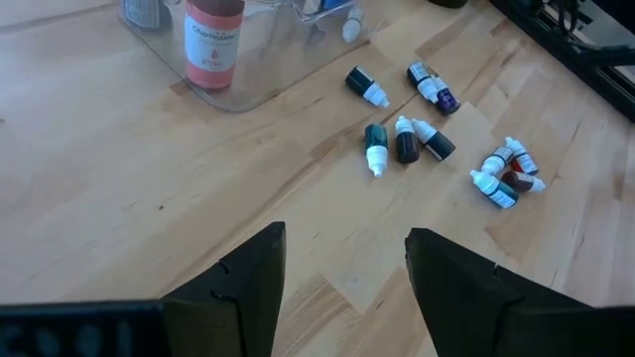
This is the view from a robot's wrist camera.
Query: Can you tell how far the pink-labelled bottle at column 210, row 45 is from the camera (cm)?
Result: The pink-labelled bottle at column 210, row 45 appears at a camera distance of 21.5 cm.
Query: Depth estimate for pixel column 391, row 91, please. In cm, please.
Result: Pixel column 391, row 91 is at a depth of 33.4 cm.
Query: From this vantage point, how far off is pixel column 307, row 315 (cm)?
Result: The distance from the camera to pixel column 307, row 315 comes out to 20.1 cm.
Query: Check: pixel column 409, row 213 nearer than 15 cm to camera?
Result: no
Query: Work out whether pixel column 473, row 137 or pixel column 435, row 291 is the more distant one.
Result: Of pixel column 473, row 137 and pixel column 435, row 291, the one with the larger depth is pixel column 473, row 137.
